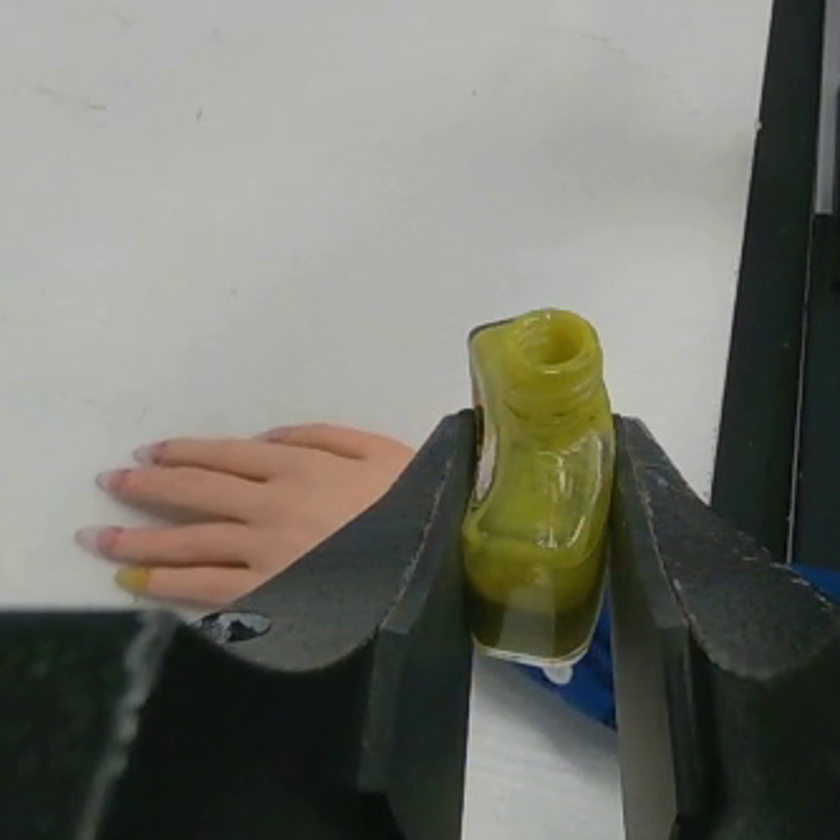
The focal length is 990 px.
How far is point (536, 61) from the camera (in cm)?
66.0
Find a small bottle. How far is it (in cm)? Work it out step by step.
Location: (546, 437)
Endpoints: (531, 661), (545, 311)
Size in the image = √((545 − 531)² + (661 − 311)²) = 350 px
True size ≈ 4.5 cm
Depth = focal length × true size ÷ size in the image = 990 × 4.5 ÷ 350 = 12.7 cm
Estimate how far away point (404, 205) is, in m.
0.564
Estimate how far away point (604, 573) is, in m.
0.122
